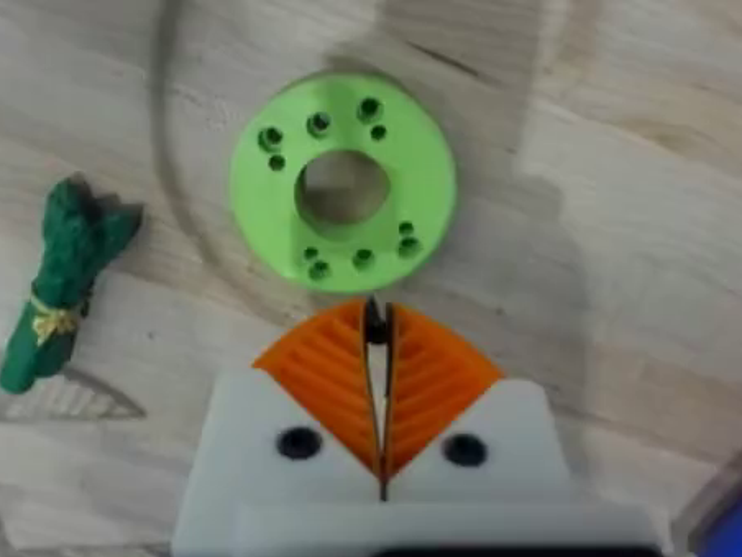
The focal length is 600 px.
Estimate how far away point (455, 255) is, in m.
0.267
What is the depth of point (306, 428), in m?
0.153
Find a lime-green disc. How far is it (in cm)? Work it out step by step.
Pixel: (343, 112)
Endpoints: (265, 107), (421, 262)
Size in the image = √((421 - 265)² + (262 - 107)²) = 220 px
Real size ≈ 8.5 cm
Depth = focal length × real size / size in the image = 600 × 8.5 / 220 = 23.2 cm
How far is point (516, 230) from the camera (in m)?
0.261
